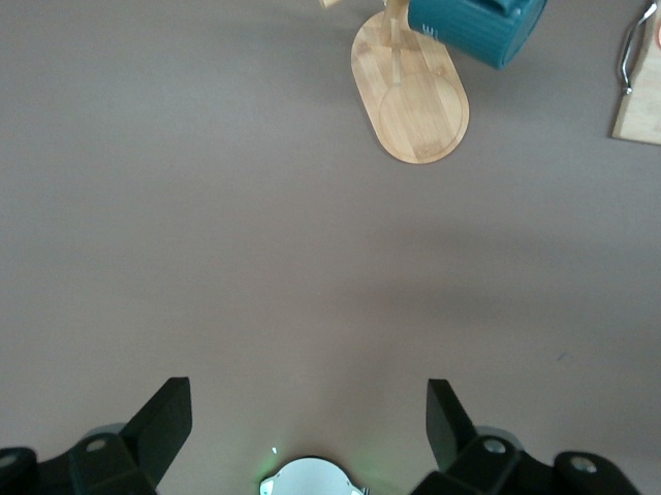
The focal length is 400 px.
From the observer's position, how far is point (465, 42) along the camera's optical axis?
1.172 feet

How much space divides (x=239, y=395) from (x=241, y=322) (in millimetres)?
138

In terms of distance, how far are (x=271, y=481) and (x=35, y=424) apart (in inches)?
17.44

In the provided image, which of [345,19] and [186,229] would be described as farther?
[186,229]

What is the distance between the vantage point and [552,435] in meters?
0.693

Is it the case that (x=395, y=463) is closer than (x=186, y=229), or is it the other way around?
(x=186, y=229)

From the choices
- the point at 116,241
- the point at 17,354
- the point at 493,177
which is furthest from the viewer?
the point at 17,354

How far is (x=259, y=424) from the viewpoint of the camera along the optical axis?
0.709 m

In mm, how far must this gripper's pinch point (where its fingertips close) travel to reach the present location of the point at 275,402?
579

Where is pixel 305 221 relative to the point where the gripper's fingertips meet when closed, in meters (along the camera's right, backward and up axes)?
(-0.034, -0.462, 0.110)

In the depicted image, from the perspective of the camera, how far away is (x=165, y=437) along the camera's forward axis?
0.424ft

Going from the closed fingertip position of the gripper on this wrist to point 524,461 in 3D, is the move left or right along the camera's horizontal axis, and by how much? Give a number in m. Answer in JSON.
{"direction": "right", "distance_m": 0.059}

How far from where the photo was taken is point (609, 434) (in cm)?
68.9

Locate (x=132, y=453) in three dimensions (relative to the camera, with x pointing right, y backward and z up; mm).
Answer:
(-57, -113, -58)

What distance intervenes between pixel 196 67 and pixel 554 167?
0.550 m

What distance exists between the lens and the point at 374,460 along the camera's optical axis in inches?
28.23

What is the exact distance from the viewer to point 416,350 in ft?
2.189

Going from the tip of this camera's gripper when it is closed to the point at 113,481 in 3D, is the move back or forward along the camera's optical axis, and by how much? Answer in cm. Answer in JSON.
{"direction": "back", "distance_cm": 7.6}

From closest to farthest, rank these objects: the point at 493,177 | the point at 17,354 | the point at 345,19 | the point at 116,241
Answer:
the point at 345,19 < the point at 493,177 < the point at 116,241 < the point at 17,354

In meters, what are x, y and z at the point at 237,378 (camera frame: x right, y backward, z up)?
(-0.167, -0.691, -0.220)

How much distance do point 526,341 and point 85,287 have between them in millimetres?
738

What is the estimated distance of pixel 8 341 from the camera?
0.690 meters

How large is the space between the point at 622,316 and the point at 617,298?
0.032 metres

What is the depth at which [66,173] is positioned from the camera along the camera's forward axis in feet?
2.044

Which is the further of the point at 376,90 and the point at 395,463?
the point at 395,463

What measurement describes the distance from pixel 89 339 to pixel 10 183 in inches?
11.10

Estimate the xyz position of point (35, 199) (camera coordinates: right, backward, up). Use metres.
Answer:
(-0.476, -0.633, 0.084)
